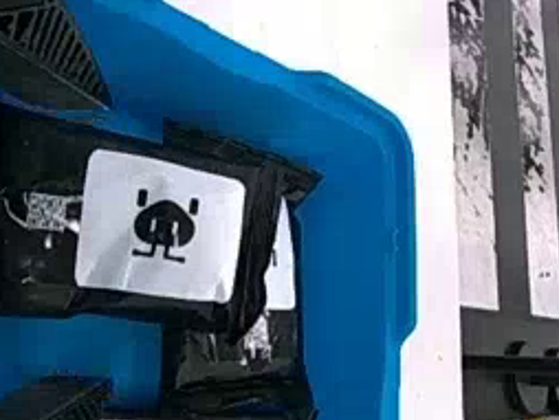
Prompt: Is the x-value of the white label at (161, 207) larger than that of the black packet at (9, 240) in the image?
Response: yes

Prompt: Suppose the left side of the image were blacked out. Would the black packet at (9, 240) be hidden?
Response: yes

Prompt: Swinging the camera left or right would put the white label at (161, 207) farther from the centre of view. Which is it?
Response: right

